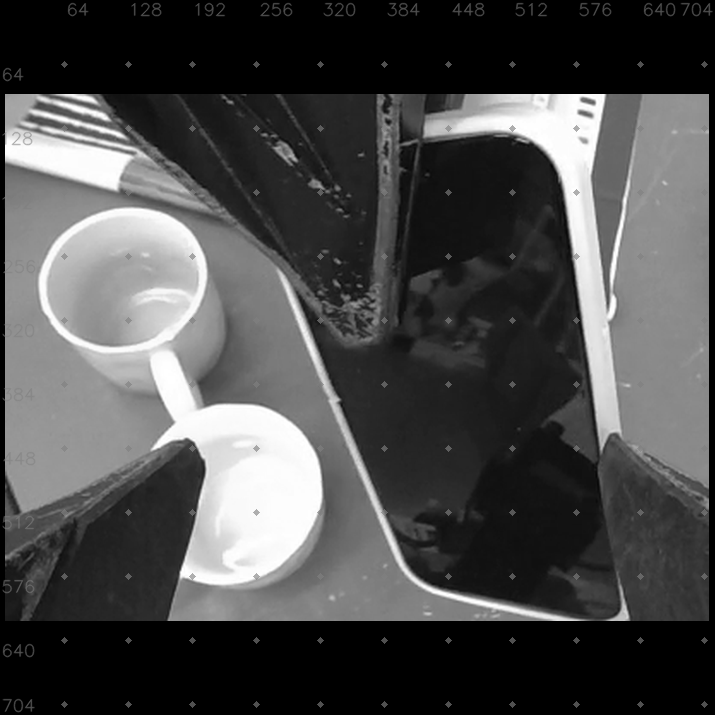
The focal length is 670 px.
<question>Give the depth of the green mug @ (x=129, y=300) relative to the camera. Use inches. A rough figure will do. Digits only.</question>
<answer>18</answer>
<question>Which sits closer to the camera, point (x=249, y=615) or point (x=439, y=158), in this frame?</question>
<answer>point (x=439, y=158)</answer>
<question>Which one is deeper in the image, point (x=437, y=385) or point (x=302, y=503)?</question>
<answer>point (x=302, y=503)</answer>
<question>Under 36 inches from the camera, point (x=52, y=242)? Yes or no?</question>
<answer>Yes</answer>
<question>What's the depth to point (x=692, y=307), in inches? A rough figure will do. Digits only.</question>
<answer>18</answer>
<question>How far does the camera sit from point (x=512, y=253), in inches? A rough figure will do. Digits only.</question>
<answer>5</answer>
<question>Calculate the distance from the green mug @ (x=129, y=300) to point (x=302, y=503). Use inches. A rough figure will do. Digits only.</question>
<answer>7</answer>
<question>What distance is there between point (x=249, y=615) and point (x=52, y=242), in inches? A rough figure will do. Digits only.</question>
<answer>11</answer>
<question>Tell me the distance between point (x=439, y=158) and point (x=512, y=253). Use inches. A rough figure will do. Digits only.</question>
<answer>1</answer>
